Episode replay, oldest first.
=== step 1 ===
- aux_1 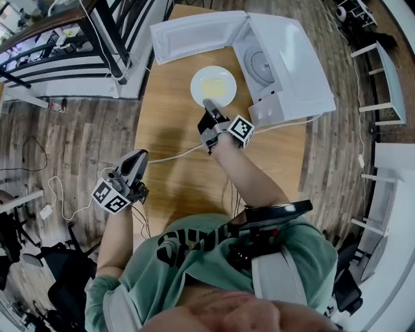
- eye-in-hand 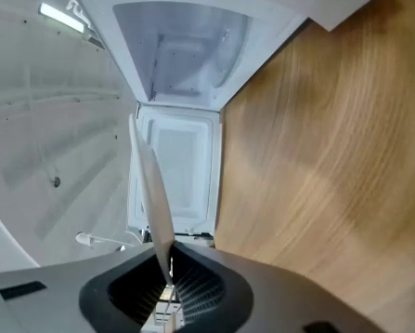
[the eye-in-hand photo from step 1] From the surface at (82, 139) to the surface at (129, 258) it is 443 centimetres.
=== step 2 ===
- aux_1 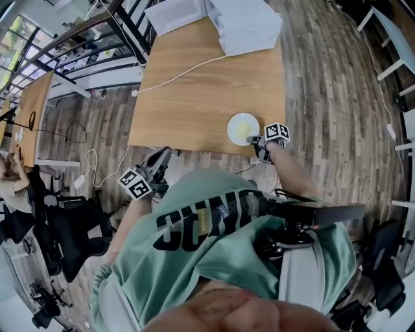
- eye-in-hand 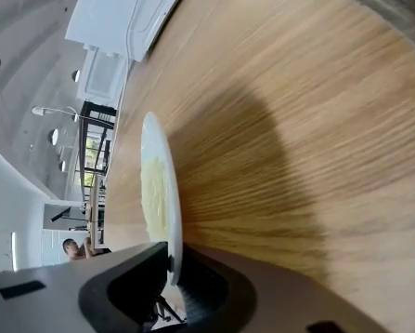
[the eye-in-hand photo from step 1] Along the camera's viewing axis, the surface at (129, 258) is 7 centimetres out.
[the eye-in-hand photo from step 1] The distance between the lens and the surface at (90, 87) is 282 centimetres.
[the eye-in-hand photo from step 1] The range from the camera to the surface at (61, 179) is 214 centimetres.
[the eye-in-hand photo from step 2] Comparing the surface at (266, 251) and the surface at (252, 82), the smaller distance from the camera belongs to the surface at (266, 251).
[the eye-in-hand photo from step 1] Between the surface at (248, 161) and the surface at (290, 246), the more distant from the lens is the surface at (248, 161).
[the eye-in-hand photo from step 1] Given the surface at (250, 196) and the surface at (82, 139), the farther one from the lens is the surface at (82, 139).
